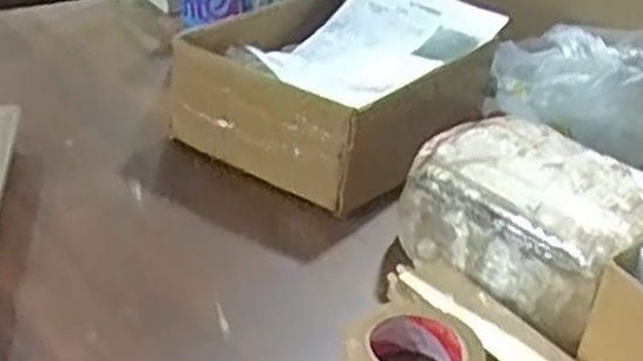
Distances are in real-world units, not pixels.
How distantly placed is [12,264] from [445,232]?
37.3 cm

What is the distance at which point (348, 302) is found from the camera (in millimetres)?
750

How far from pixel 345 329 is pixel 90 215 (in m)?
0.306

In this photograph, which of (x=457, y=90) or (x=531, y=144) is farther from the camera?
(x=457, y=90)

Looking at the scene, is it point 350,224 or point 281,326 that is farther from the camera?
point 350,224

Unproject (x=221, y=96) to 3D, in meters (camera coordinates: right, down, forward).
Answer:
(-0.099, -0.084, 0.857)

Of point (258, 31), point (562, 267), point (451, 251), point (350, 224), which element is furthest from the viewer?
point (258, 31)

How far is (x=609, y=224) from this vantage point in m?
0.727

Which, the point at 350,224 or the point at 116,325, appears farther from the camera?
the point at 350,224

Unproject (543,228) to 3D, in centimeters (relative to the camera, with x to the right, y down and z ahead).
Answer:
(18.4, 4.0, 71.3)

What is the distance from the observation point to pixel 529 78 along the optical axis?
3.173ft

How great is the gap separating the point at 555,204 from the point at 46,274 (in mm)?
436

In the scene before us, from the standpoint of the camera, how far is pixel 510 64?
98.3 cm

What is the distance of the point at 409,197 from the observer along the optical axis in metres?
0.783

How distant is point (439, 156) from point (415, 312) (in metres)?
0.150

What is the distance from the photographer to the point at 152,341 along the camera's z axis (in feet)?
2.327

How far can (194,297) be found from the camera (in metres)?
0.750

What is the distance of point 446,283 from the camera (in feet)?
2.450

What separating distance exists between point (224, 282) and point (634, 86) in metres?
0.479

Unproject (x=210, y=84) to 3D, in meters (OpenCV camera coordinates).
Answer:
(-0.109, -0.095, 0.853)

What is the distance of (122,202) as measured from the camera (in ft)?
2.889

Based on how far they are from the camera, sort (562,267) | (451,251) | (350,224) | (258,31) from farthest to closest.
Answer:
(258,31), (350,224), (451,251), (562,267)

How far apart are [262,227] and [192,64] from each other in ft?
0.571
